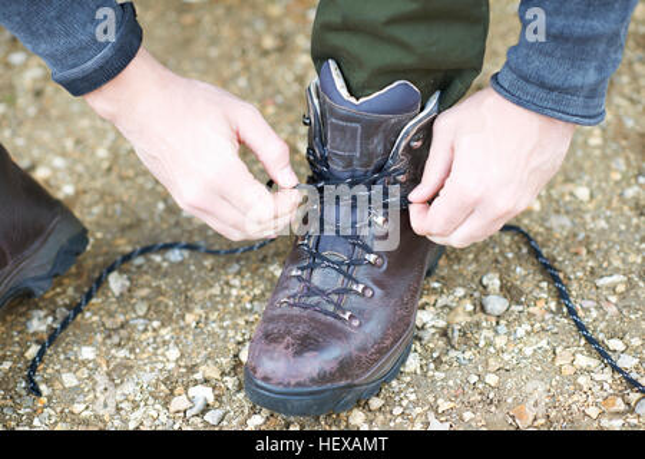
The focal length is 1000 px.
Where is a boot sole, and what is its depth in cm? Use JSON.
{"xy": [327, 393], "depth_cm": 69.4}
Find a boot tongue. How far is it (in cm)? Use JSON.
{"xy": [357, 147], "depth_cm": 70.5}
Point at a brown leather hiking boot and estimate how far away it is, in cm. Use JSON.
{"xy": [349, 271], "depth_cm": 73.0}
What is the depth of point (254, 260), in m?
0.845
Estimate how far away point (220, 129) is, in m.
0.657
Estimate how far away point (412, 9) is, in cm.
65.4
